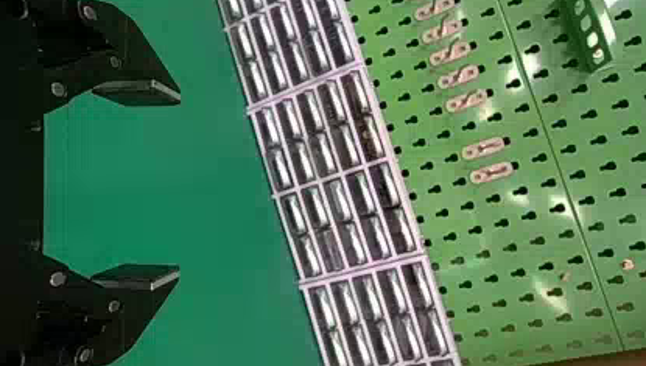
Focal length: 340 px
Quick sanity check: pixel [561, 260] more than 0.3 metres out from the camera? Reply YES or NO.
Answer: YES
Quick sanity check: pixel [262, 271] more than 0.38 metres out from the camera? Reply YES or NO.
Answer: YES
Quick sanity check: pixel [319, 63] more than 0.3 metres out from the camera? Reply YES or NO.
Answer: YES
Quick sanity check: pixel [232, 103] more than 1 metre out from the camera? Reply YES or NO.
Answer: NO
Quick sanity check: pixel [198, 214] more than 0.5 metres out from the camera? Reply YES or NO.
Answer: NO
